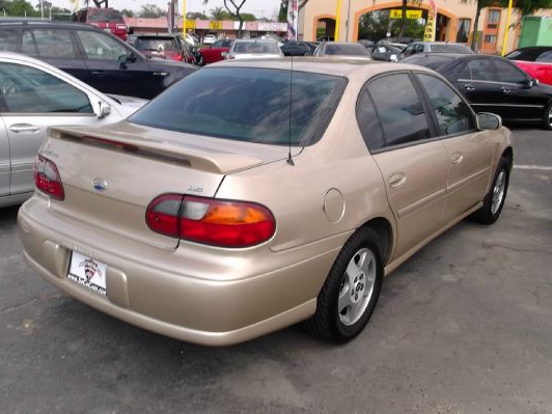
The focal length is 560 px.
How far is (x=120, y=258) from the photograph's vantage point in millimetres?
2482

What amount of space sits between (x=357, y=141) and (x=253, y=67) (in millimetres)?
909

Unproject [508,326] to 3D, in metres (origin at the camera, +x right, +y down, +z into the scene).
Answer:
(1.37, 0.70, 3.39)

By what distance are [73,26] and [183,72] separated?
1993 millimetres

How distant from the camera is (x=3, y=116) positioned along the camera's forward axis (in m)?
4.44

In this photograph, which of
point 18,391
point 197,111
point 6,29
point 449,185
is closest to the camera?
point 18,391

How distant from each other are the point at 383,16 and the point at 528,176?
5880cm

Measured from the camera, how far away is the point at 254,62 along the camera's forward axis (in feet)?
11.7

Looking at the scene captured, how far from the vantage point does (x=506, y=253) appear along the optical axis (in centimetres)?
456

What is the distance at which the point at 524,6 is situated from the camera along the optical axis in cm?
3144

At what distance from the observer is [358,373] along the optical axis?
2847 mm

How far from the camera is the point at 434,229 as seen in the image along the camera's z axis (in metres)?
3.91

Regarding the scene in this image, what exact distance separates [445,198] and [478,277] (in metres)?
0.65

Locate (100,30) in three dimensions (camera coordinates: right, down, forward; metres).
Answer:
(-2.82, -2.83, 8.86)

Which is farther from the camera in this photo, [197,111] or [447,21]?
[447,21]

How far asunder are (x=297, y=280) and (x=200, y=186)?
0.62 meters

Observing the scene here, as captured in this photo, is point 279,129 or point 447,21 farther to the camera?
point 447,21

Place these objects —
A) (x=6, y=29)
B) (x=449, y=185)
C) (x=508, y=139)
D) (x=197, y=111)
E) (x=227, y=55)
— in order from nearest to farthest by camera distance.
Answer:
(x=197, y=111), (x=449, y=185), (x=508, y=139), (x=6, y=29), (x=227, y=55)

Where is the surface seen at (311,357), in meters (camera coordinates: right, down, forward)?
(0.19, 0.79, 2.97)

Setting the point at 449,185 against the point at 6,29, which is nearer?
the point at 449,185

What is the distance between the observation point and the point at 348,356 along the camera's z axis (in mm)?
2994

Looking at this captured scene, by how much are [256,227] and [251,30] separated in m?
71.5

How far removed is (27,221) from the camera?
2928mm
